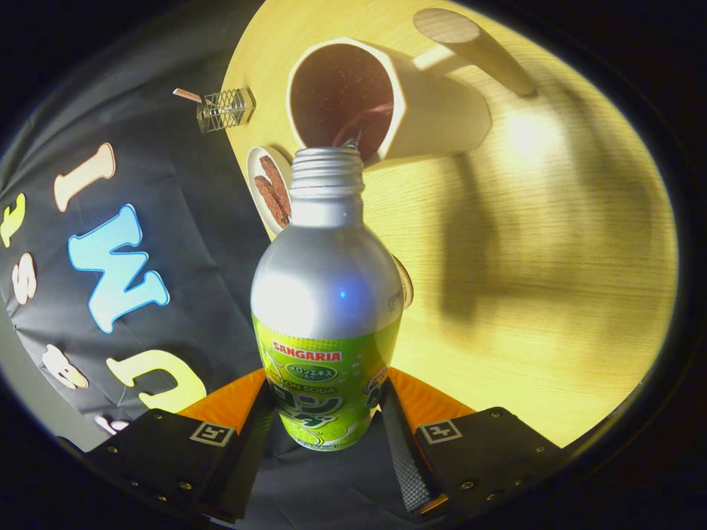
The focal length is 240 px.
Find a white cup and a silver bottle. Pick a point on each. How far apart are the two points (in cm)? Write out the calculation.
White cup: pixel (387, 103), depth ≈ 13.0 cm
Silver bottle: pixel (326, 294), depth ≈ 7.5 cm
Difference across the image ≈ 15.8 cm
Depth difference = 13.0 - 7.5 = 5.5 cm
Distance = √(difference across the image² + depth difference²) = √(15.8² + 5.5²) = 16.7 cm
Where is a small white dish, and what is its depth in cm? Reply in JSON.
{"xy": [269, 188], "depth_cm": 42.6}
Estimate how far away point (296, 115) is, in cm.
11.6
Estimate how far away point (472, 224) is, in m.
0.173
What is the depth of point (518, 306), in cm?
16.6
